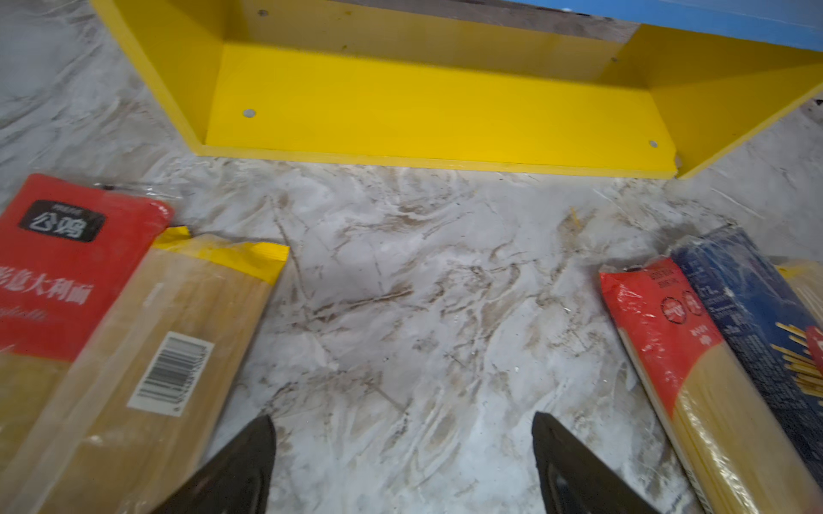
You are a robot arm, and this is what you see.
Q: Is the blue Barilla pack at (733, 270) positioned to the left of the end effector?
A: no
Q: Is the red-ended pack at (78, 234) located right of the jaws in this frame?
A: no
Q: Quick question: up or down in the image to get the gripper away from the red-ended pack at (78, 234)?
A: down
